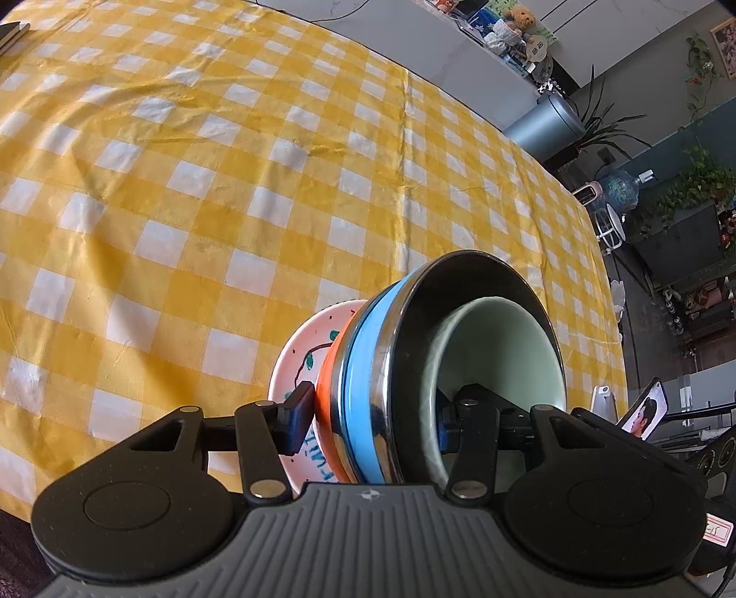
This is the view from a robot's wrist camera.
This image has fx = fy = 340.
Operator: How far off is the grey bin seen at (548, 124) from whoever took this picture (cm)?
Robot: 122.1
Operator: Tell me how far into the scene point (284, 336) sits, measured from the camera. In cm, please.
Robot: 20.8
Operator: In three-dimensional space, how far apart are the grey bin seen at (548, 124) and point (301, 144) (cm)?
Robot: 144.9
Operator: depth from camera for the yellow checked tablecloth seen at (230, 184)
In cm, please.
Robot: 21.9
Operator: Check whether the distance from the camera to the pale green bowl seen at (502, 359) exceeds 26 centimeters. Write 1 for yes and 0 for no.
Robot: 0
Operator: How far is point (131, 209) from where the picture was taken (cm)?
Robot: 17.5
